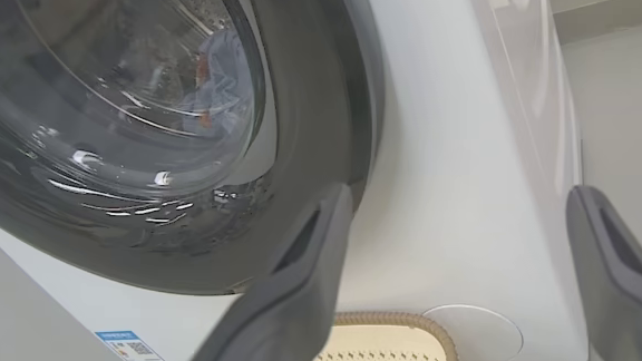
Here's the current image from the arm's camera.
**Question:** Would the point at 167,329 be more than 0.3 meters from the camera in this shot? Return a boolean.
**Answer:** True

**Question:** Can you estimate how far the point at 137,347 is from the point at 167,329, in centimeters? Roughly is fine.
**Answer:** 8 centimeters

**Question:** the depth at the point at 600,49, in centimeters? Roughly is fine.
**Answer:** 103 centimeters

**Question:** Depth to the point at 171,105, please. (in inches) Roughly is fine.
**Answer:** 23 inches

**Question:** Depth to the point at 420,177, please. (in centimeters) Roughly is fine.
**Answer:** 43 centimeters

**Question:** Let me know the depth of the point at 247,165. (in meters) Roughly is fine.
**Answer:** 0.47 meters

